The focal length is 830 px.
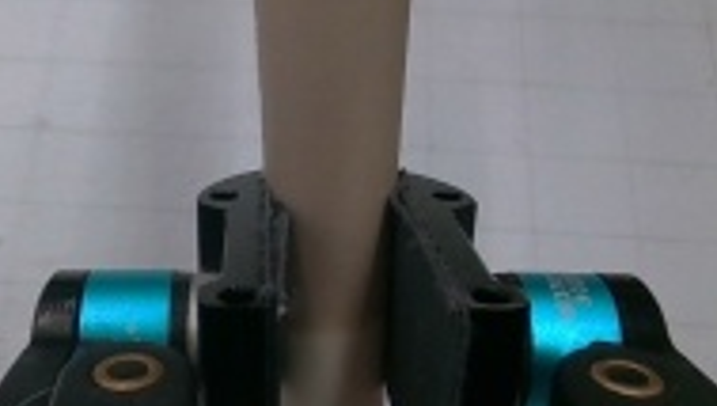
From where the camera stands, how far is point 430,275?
82mm

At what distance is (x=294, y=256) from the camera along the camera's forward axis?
0.090m

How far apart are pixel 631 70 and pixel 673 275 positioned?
0.056 m

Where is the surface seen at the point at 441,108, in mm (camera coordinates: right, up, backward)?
(20, 24, -214)

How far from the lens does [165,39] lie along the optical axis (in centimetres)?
21.5

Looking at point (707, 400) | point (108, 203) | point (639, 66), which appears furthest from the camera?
point (639, 66)

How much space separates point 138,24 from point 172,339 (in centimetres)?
15.5

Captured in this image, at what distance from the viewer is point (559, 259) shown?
0.200 metres

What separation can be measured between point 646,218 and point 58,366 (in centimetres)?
16.3

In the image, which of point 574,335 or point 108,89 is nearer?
point 574,335

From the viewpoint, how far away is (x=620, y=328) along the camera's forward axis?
0.268 feet

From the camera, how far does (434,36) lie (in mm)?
223

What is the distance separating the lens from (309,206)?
8.8cm

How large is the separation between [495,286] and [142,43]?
160mm

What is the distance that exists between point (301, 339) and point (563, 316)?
0.028m

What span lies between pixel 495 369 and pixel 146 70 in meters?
0.158

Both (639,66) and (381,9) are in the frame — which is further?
(639,66)

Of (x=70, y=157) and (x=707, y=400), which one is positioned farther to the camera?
(x=70, y=157)

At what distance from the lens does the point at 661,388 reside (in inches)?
2.88

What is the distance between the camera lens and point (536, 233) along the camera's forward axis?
20.3 cm

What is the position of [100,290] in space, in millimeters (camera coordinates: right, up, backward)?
(-27, -9, -82)

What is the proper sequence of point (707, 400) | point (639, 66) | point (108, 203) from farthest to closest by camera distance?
point (639, 66) → point (108, 203) → point (707, 400)

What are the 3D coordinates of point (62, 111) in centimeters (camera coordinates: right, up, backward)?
(-7.6, 2.3, -20.4)
